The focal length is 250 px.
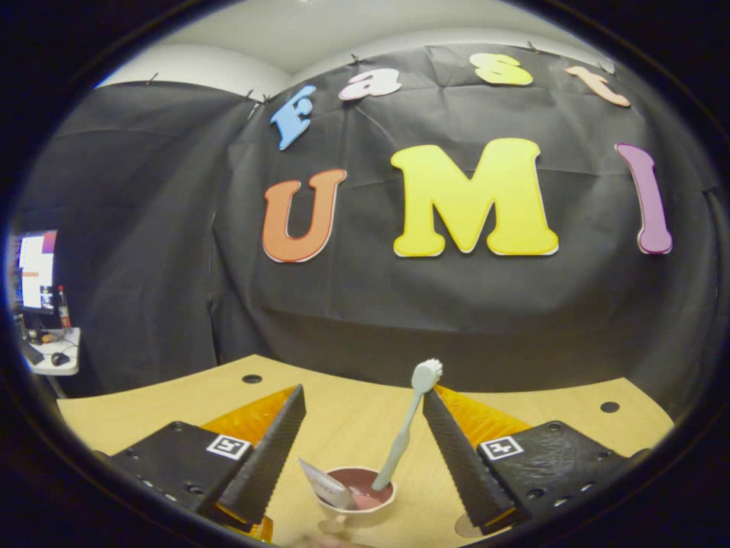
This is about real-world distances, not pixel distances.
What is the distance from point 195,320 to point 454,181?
1.013 metres

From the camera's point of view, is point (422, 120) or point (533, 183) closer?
point (533, 183)

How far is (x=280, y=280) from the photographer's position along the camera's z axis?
708 millimetres

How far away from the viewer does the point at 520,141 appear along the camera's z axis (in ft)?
1.352

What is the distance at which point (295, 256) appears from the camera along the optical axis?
0.690 metres

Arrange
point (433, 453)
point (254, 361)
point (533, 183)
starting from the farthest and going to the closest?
point (254, 361) > point (533, 183) > point (433, 453)

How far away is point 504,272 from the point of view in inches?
17.47

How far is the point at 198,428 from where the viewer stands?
63mm

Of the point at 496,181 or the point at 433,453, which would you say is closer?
the point at 433,453

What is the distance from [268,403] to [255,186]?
924 millimetres

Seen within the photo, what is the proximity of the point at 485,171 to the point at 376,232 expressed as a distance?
1.038ft

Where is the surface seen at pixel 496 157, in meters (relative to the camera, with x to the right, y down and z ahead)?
(0.303, -0.312, 0.447)

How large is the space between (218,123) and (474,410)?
56.00 inches

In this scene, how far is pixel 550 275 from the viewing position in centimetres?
39.0

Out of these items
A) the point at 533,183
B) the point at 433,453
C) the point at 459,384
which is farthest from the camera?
the point at 459,384

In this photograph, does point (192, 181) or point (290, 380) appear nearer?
point (290, 380)

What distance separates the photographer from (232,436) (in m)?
0.070

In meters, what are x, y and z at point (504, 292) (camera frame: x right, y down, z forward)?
(0.285, 0.041, 0.440)

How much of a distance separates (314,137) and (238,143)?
486 mm

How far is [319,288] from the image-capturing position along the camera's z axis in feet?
2.110

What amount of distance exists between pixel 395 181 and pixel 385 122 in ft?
0.834

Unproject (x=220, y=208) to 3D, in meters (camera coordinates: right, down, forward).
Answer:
(-0.593, -0.307, 0.845)

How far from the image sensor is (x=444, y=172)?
51.4 centimetres
